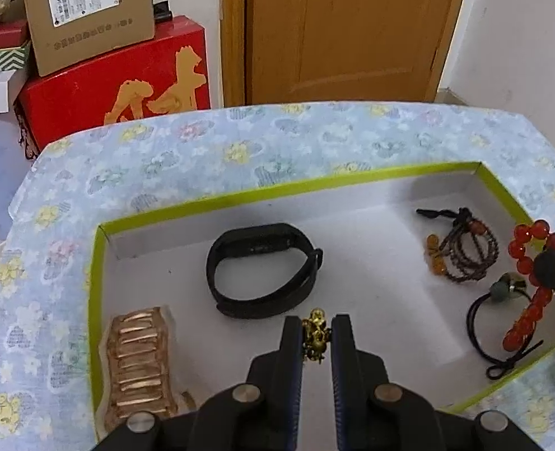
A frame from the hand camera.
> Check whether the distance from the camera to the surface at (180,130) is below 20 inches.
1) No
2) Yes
2) Yes
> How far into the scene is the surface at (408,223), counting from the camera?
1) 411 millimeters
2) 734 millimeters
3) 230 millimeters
3) 230 millimeters
